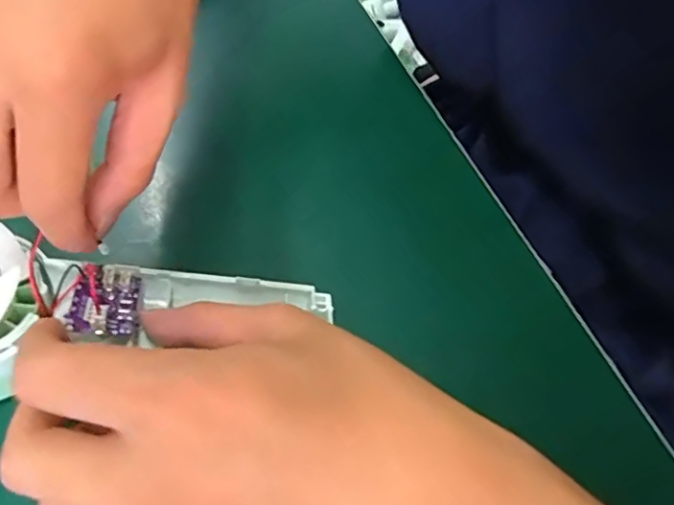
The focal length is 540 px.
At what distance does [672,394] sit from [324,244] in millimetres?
207

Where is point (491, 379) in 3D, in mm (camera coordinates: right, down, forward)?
(60, 51, 235)

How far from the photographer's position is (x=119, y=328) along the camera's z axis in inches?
7.78

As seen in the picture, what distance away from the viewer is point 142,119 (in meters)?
0.177

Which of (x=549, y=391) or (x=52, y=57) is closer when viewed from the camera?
(x=52, y=57)

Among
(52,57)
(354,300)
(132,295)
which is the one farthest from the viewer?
(354,300)

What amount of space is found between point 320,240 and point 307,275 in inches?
0.95

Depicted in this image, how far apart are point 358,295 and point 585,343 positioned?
96mm

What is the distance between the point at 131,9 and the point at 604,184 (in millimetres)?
277

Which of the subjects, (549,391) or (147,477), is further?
(549,391)

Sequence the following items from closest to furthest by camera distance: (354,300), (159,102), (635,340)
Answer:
(159,102)
(354,300)
(635,340)

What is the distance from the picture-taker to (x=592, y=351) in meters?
0.251

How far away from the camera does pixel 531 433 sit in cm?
21.3

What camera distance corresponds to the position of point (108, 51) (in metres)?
0.139

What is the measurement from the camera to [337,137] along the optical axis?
1.159 feet

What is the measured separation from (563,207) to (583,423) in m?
0.158

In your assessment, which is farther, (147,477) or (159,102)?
(159,102)

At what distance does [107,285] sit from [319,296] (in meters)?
0.089

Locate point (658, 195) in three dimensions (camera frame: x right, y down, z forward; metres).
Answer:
(0.161, -0.030, 0.315)

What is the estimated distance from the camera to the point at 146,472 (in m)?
0.135

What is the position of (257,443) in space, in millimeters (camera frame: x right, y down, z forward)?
(-21, 48, 135)

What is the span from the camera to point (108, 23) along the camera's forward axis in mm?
138

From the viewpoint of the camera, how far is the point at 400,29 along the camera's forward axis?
3.313 feet
